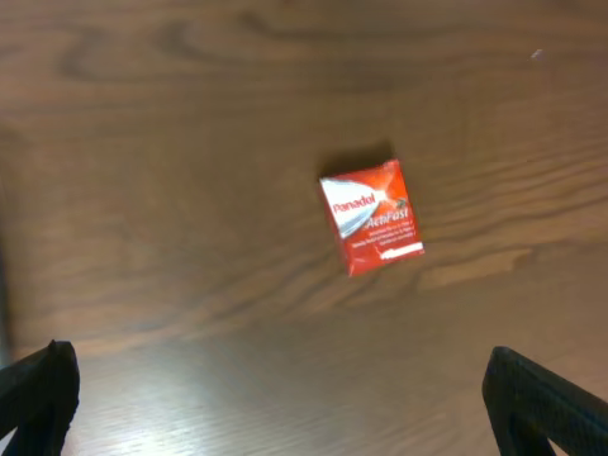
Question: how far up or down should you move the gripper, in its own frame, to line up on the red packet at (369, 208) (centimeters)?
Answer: down 6.1 centimeters

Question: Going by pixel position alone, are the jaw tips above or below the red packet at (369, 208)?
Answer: below

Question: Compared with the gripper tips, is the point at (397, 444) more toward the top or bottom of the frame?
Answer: bottom

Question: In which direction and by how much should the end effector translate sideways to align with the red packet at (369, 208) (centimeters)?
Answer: right 7.4 centimeters

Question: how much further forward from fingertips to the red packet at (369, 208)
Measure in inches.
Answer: roughly 10.0 inches

